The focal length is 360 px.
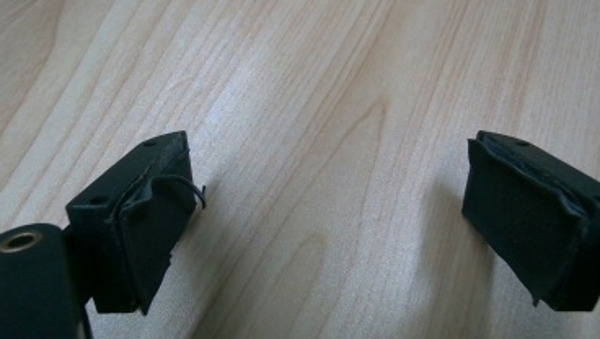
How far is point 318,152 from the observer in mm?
107

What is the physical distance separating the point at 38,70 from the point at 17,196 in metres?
0.046

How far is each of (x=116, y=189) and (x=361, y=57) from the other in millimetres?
90

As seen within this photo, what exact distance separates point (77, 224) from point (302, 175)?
59mm

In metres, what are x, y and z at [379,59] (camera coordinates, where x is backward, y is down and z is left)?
(-0.121, -0.038, -0.027)

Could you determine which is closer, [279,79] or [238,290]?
[238,290]

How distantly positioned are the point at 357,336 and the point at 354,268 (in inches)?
0.65

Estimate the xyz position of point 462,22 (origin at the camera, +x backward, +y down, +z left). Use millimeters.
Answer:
(-128, -54, -60)

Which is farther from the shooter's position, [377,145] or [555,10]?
[555,10]

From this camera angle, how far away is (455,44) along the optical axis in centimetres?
12.4

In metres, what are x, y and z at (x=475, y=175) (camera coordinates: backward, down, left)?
(-0.084, 0.001, -0.042)

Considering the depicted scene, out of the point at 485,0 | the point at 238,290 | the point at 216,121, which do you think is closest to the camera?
the point at 238,290

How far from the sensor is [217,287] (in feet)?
0.303

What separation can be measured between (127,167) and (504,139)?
84mm

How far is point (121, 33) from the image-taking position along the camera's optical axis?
127mm

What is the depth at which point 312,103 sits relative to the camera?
114 mm

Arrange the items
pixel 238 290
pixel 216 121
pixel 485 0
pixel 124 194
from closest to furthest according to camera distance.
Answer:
pixel 124 194 < pixel 238 290 < pixel 216 121 < pixel 485 0

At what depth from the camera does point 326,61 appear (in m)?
0.121

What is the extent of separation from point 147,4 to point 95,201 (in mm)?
100

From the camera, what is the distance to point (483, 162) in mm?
80

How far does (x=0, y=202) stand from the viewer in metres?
0.102

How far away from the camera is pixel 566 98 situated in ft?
0.376
